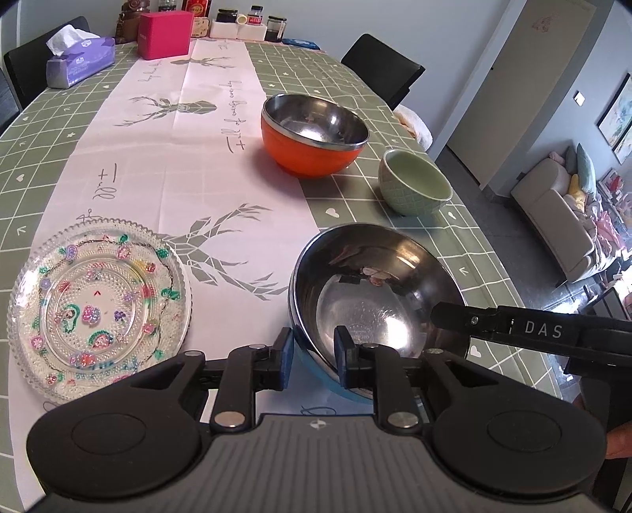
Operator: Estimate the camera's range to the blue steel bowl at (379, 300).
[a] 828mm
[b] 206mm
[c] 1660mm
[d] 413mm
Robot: [b] 206mm
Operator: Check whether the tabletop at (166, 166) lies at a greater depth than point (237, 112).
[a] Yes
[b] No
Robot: [b] No
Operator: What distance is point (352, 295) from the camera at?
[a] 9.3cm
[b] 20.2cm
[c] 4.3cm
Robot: [b] 20.2cm
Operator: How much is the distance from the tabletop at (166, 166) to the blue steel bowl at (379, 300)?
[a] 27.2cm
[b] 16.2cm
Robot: [a] 27.2cm
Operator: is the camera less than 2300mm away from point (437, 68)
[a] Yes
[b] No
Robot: [a] Yes
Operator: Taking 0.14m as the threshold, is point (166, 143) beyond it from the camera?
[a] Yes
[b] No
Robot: [a] Yes
